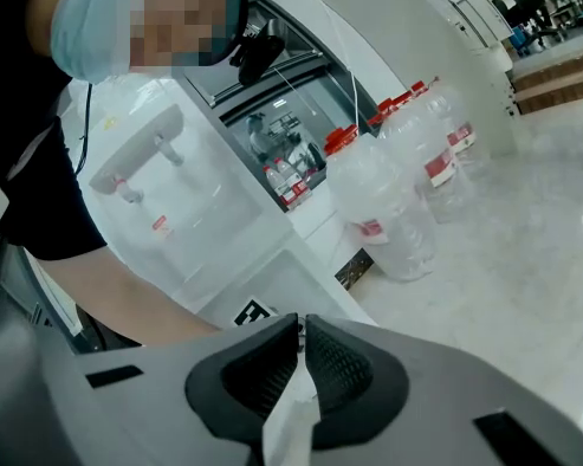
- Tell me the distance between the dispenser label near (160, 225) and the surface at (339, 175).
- 0.473 m
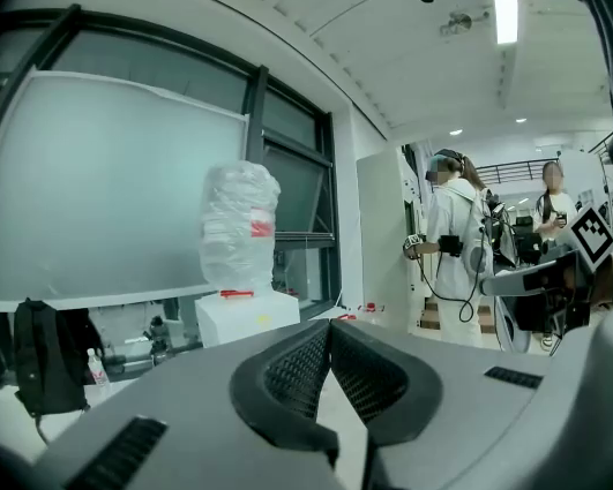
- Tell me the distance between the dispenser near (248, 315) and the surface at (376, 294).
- 1.359 m
